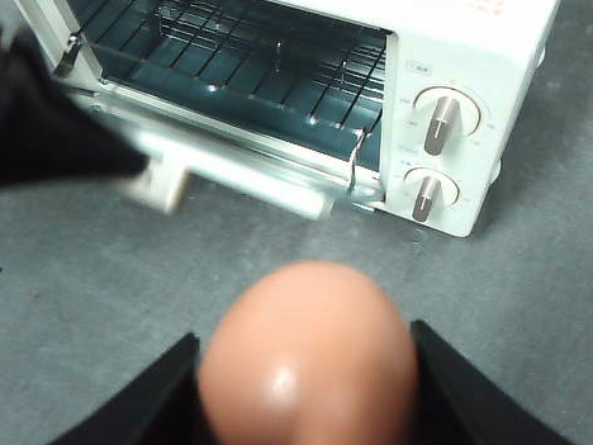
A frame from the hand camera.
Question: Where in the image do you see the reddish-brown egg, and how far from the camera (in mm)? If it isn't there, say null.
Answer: (304, 382), 94 mm

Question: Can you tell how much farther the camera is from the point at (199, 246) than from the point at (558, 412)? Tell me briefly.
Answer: 84 mm, approximately.

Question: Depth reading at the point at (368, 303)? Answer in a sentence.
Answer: Its depth is about 105 mm.

